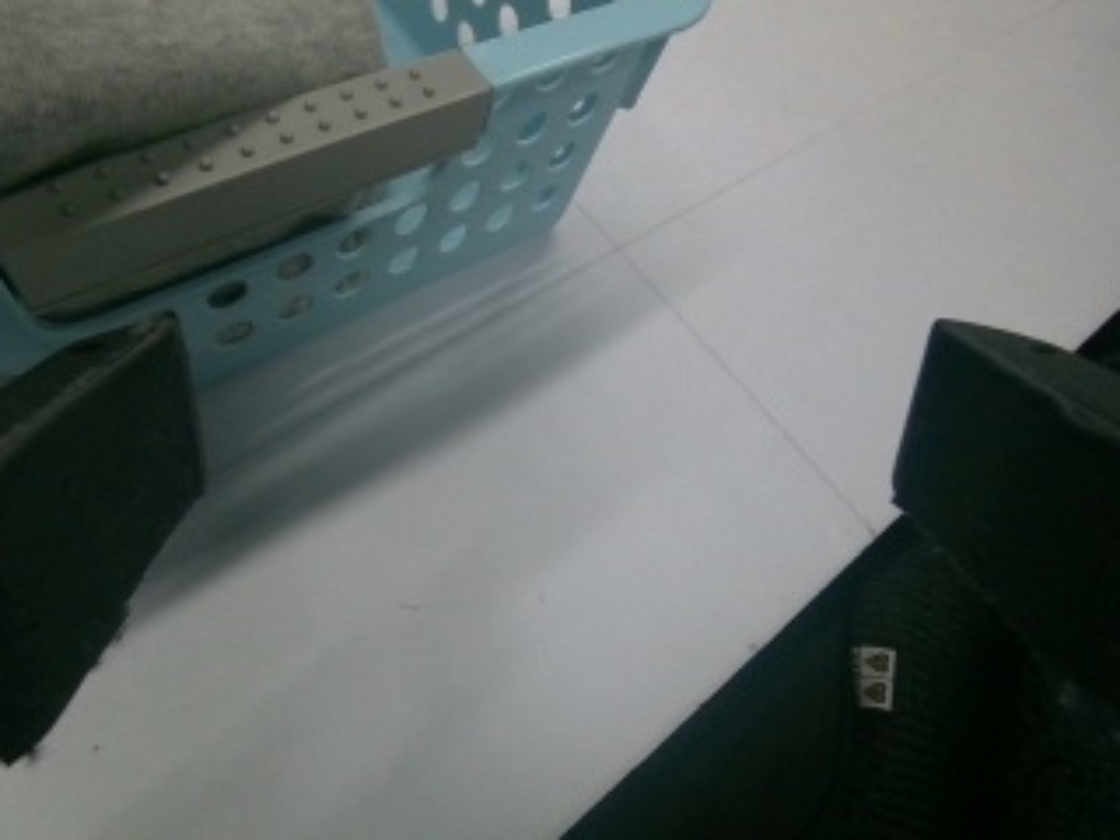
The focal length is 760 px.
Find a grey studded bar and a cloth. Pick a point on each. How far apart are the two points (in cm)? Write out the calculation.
Grey studded bar: at (243, 180), depth ≈ 11.0 cm
Cloth: at (15, 71), depth ≈ 9.2 cm
Gap in the image plane ≈ 2.3 cm
Depth gap = 11.0 - 9.2 = 1.8 cm
Straight-line distance = √(gap in the image plane² + depth gap²) = √(2.3² + 1.8²) = 2.9 cm
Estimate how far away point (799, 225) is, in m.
0.24
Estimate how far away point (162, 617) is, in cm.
15.8
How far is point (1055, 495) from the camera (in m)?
0.07
